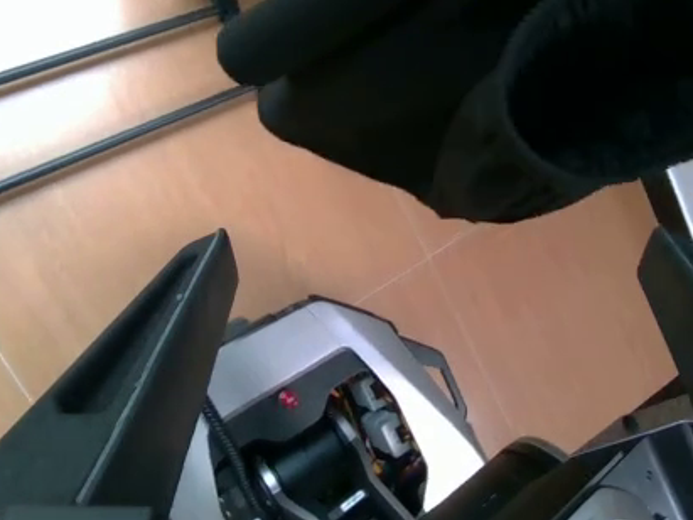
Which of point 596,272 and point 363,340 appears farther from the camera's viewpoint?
point 596,272

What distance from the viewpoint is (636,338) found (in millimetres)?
1561

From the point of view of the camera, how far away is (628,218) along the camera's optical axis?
1592 millimetres

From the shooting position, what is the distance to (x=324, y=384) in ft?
2.968

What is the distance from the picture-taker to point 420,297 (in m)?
1.280

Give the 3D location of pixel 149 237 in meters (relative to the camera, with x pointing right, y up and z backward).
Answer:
(-0.361, 0.042, -1.059)

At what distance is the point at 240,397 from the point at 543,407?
0.885 m

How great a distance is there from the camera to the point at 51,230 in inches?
39.30

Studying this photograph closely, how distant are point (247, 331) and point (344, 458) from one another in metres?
0.277

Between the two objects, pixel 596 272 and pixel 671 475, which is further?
pixel 596 272

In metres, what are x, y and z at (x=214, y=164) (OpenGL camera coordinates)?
(-0.256, 0.189, -1.121)

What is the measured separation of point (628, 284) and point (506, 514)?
1414 mm

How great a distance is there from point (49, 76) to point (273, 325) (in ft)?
1.984

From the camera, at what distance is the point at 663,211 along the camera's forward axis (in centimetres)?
160.3

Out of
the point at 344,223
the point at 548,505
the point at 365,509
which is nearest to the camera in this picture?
the point at 548,505

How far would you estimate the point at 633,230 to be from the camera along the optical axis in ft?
5.245

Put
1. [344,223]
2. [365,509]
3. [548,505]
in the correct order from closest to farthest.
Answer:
[548,505] → [365,509] → [344,223]

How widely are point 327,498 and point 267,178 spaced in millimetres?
633

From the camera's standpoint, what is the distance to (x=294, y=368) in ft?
2.917

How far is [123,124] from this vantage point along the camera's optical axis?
1.064 meters

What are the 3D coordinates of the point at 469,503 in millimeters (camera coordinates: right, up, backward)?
(97, -191, -418)

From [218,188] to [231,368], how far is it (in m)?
0.414
